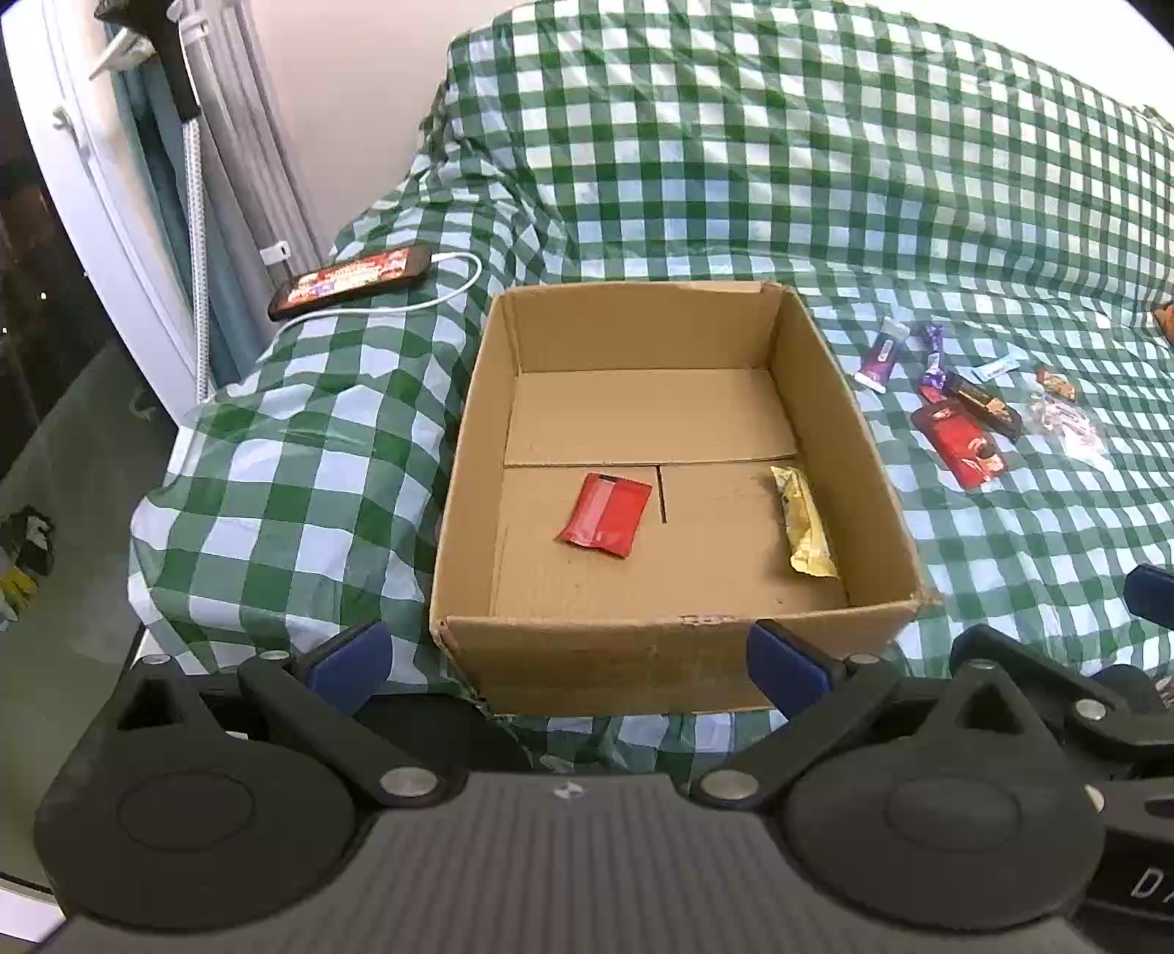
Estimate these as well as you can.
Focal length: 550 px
If this photo were flipped vertically, which side of the yellow bar would the red packet seen at [606, 514] appear on, left or right?
Left.

If I poke the left side of the red packet seen at [606, 514], as seen in the image, does it move closer to the yellow bar?
Yes.

